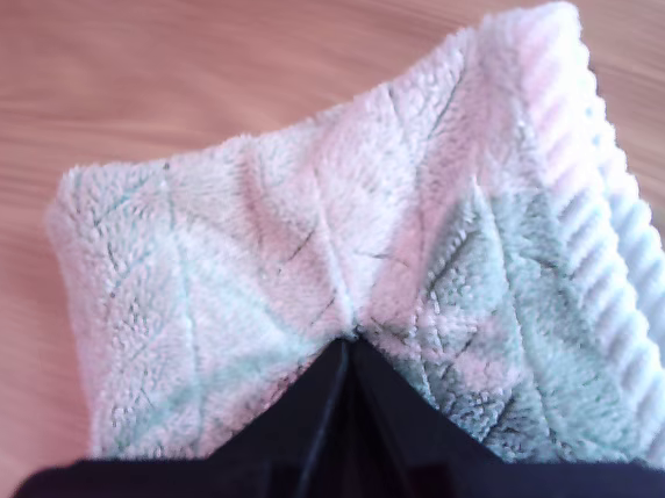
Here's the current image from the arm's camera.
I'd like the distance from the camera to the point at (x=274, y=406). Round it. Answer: The depth is 0.09 m.
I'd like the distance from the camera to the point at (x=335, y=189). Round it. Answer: The depth is 0.13 m.
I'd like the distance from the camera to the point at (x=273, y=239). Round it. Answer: The depth is 0.13 m.
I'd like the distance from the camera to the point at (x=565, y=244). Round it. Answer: The depth is 0.11 m.
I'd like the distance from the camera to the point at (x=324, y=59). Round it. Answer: The depth is 0.14 m.
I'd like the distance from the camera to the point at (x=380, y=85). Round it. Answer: The depth is 0.14 m.
